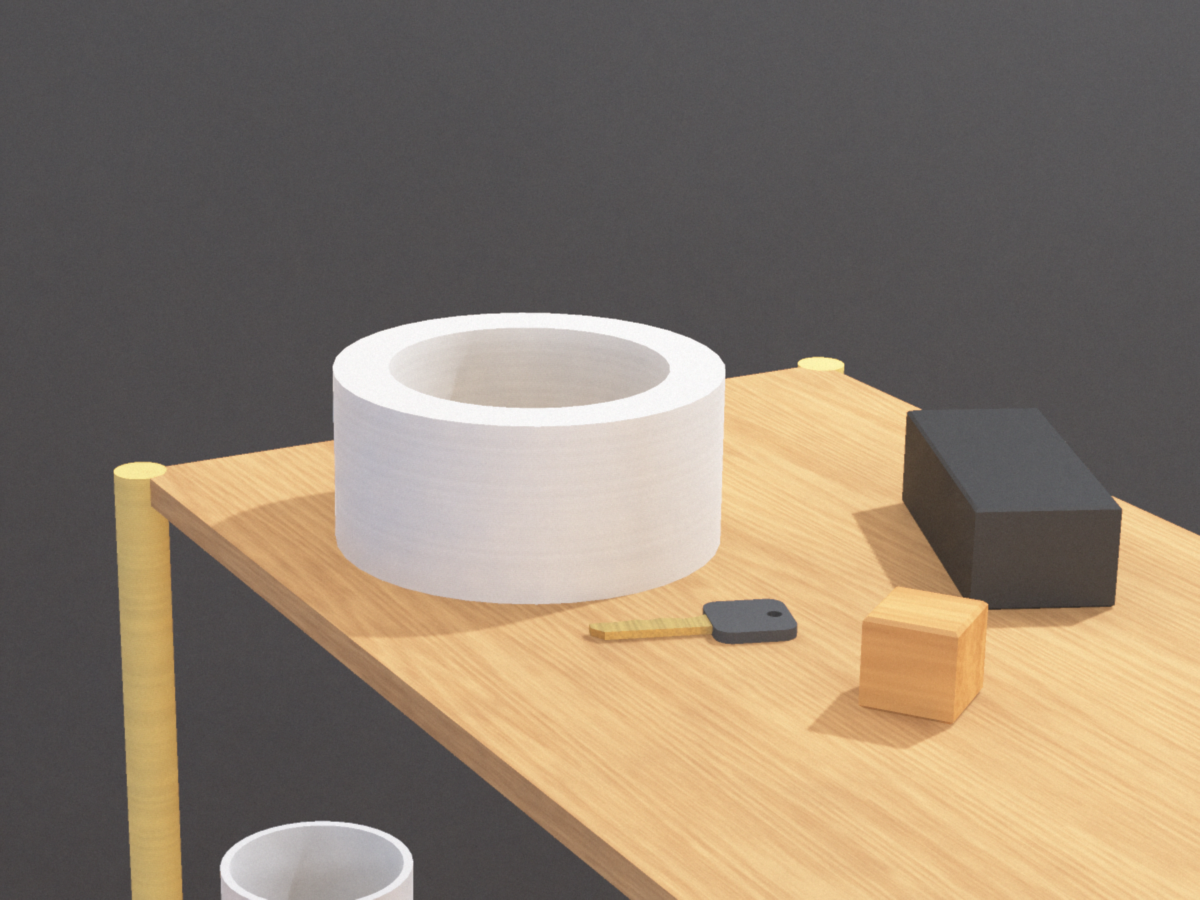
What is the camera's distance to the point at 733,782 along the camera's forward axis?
1.993 feet

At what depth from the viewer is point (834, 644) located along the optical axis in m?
0.684

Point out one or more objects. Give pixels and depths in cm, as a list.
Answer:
- box (1011, 509): 69.9 cm
- block (923, 654): 63.6 cm

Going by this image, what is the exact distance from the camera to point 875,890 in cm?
56.0

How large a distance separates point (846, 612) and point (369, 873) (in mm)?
333

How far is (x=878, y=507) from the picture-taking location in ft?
2.563

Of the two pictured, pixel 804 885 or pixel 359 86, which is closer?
pixel 804 885

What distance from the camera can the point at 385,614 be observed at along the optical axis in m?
0.698

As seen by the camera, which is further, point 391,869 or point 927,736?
point 391,869

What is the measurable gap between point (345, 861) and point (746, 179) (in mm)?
424

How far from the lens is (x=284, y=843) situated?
98.0cm

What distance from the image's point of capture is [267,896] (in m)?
0.982

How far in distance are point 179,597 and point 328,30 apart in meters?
0.286

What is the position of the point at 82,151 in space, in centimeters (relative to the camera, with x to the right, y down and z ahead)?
(-23.7, -13.7, 126.0)

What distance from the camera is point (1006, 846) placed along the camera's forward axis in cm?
58.0

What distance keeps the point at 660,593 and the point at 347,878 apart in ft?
1.033

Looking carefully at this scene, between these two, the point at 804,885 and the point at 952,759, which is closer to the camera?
the point at 804,885

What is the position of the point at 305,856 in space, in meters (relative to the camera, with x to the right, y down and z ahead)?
(-0.105, 0.145, 0.985)
